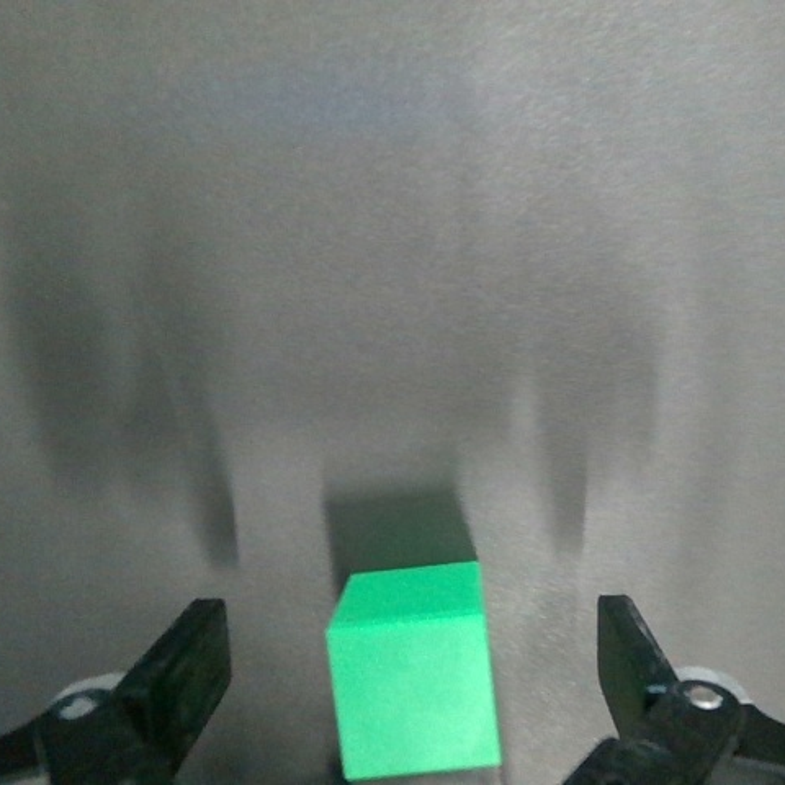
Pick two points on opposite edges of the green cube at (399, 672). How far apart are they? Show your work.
True span ≈ 3.5 cm
Endpoints: (332, 680), (489, 663)
Span in the image = √((489 − 332)² + (680 − 663)²) = 158 px
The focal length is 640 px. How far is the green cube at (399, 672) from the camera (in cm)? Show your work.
Distance = focal length × true span / span in the image = 640 × 3.5 / 158 = 14.2 cm
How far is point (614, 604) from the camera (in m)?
0.14
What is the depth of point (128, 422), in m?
0.16
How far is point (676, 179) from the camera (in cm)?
15.0
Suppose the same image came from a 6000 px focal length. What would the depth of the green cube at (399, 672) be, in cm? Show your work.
Distance = focal length × true span / span in the image = 6000 × 3.5 / 158 = 132.9 cm
